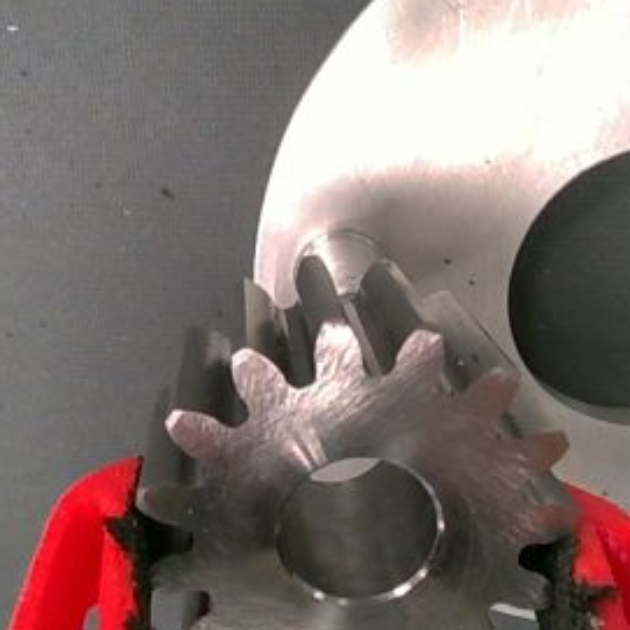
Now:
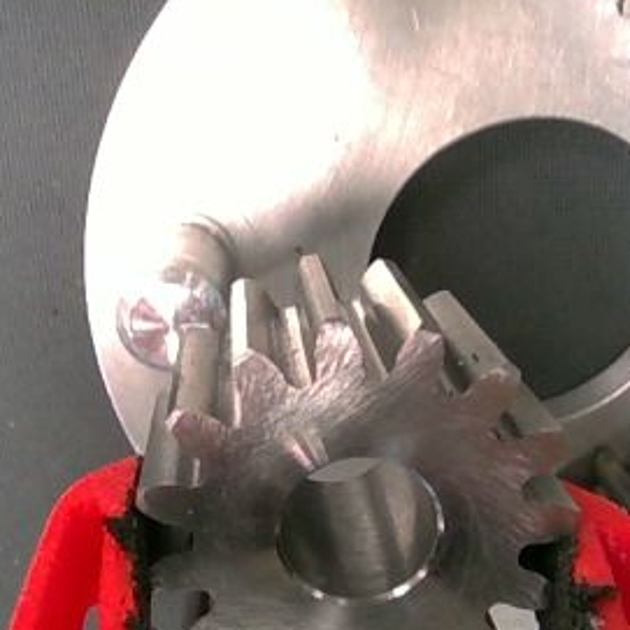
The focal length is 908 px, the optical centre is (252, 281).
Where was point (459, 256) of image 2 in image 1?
[589, 269]
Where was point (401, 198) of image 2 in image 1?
[543, 215]
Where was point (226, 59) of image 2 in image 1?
[393, 90]
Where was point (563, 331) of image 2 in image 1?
out of view
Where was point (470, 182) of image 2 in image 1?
[603, 202]
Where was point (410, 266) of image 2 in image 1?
[544, 277]
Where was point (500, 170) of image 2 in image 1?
out of view
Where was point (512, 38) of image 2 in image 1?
out of view
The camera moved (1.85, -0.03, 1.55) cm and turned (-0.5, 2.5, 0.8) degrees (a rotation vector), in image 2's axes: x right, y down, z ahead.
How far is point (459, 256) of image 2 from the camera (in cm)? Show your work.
Match in image 1: (589, 269)
Lens distortion: small
With the camera's turn undone = (589, 269) rotated by (0.5, -2.5, -0.8) degrees = (544, 257)
Shift in x = 544 - 459 = 85 px
Pixels from centre = 544 - 252 = 292 px
Depth = (focal length * move right - pixels from centre * move ahead) / shift = (908 * 1.85 - 292 * 1.55) / 85 = (1679.8 - 452.6) / 85 = 1227.2 / 85 = 14.4 cm
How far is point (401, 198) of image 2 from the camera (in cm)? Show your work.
Match in image 1: (543, 215)
Lens distortion: small
With the camera's turn undone = (543, 215) rotated by (0.5, -2.5, -0.8) degrees = (499, 204)
Shift in x = 499 - 401 = 98 px
Pixels from centre = 499 - 252 = 247 px
Depth = (focal length * move right - pixels from centre * move ahead) / shift = (908 * 1.85 - 247 * 1.55) / 98 = (1679.8 - 382.85) / 98 = 1296.95 / 98 = 13.2 cm
